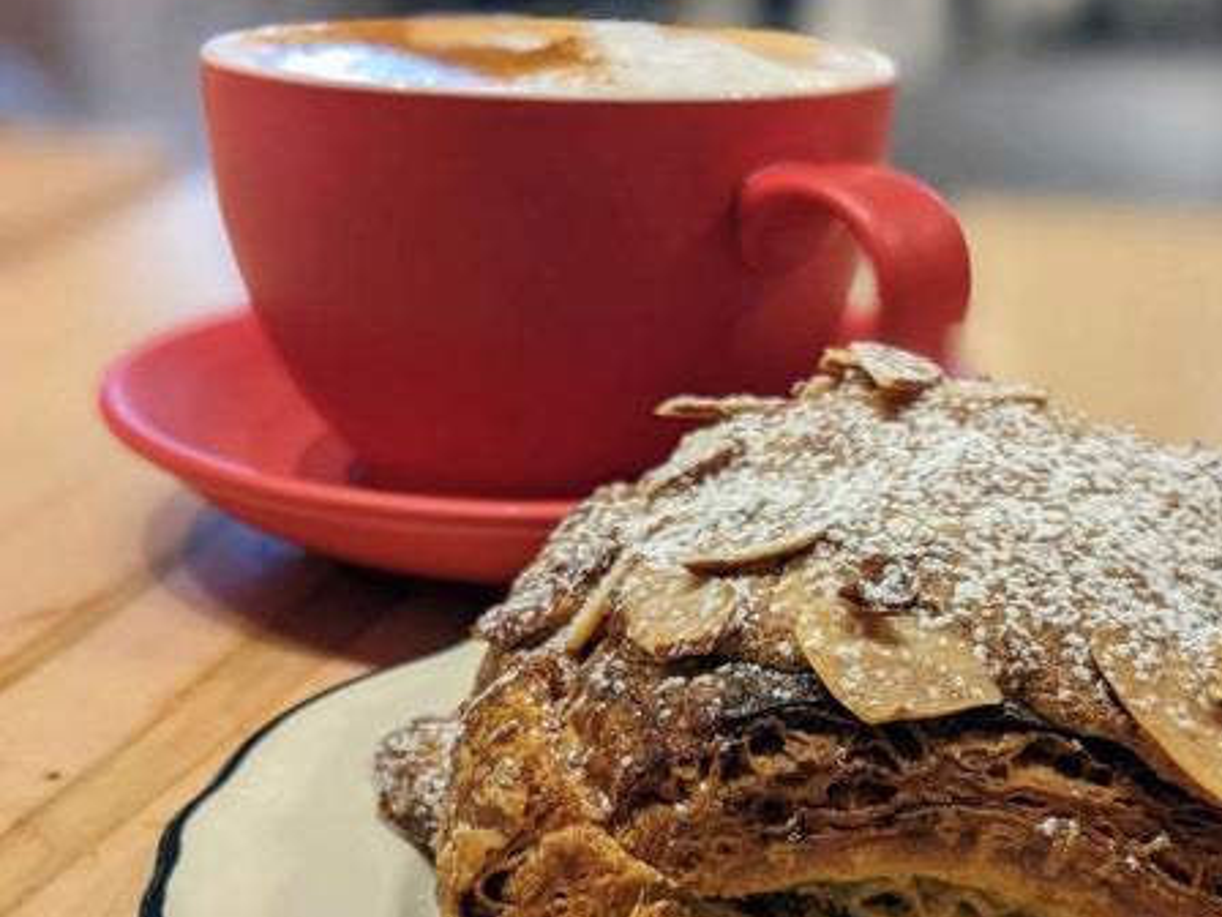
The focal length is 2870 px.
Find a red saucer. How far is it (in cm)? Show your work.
Position in the image: (298, 459)
Edges: (113, 367), (516, 569)
Size in pixels = √((516 - 113)² + (569 - 367)²) = 451 px
True size ≈ 6.8 cm
Distance = focal length · true size / size in pixels = 2870 · 6.8 / 451 = 43.3 cm
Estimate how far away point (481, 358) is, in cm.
40.6
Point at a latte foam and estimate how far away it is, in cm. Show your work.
Position in the image: (552, 55)
Edges: (203, 50), (890, 66)
Size in pixels = √((890 - 203)² + (66 - 50)²) = 687 px
True size ≈ 10.0 cm
Distance = focal length · true size / size in pixels = 2870 · 10.0 / 687 = 41.8 cm
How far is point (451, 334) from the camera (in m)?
0.404
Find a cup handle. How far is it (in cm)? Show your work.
Position in the image: (882, 233)
Edges: (754, 173), (966, 304)
Size in pixels = √((966 - 754)² + (304 - 173)²) = 249 px
True size ≈ 3.4 cm
Distance = focal length · true size / size in pixels = 2870 · 3.4 / 249 = 39.2 cm
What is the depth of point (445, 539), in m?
0.392
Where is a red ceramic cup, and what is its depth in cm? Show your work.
Position in the image: (557, 236)
Edges: (225, 219), (966, 252)
Size in pixels = √((966 - 225)² + (252 - 219)²) = 742 px
True size ≈ 10.5 cm
Distance = focal length · true size / size in pixels = 2870 · 10.5 / 742 = 40.6 cm
